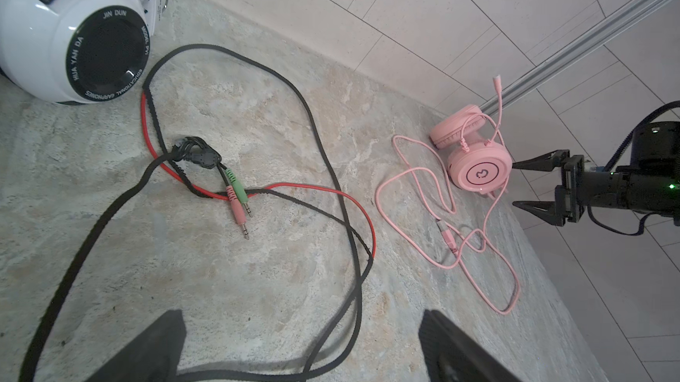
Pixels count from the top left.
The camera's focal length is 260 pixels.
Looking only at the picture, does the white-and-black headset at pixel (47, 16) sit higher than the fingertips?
Yes.
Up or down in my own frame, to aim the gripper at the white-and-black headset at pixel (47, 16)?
Move up.
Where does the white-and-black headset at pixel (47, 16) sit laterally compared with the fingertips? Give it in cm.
Close to 13.8 centimeters to the left.
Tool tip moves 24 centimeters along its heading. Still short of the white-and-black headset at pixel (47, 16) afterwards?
no
